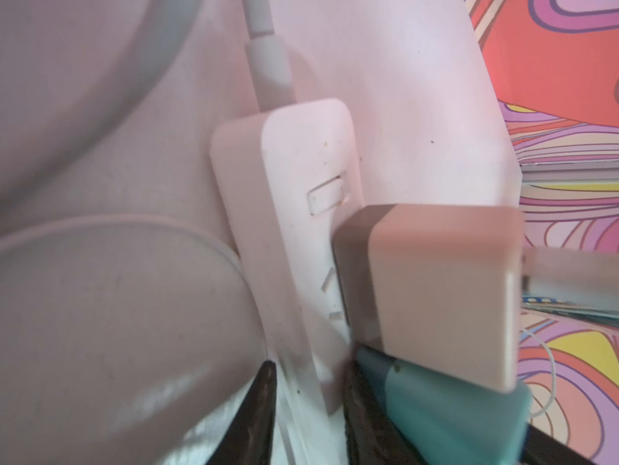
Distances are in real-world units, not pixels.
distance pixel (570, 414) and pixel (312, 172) Roughly 0.742 m
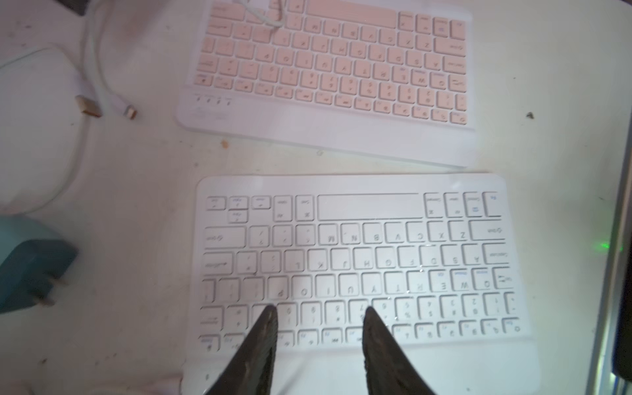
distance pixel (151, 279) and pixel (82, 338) Roughly 0.054 m
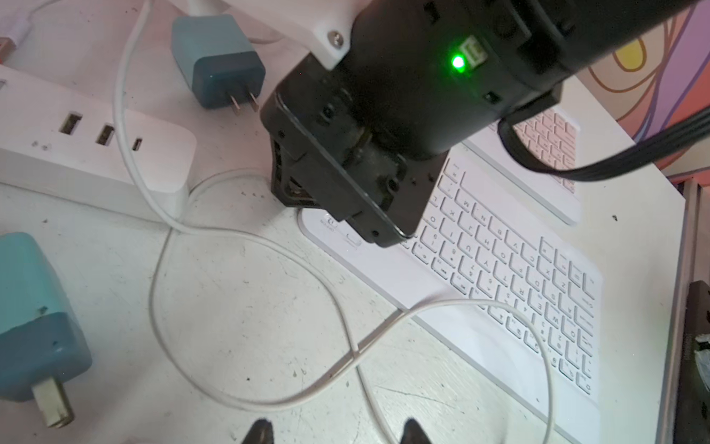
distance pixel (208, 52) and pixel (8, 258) Roughly 0.141 m
